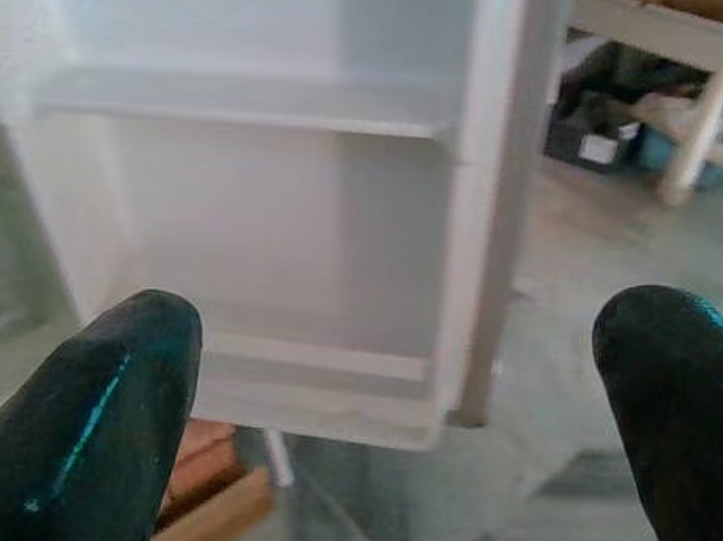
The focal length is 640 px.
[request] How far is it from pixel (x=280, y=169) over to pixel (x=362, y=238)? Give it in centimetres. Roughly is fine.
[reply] about 9 centimetres
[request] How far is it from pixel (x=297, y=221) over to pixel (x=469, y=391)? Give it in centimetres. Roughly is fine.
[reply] about 22 centimetres
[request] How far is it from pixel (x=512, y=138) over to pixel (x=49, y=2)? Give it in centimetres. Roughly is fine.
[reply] about 34 centimetres
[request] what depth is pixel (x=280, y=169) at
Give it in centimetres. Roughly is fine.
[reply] about 53 centimetres
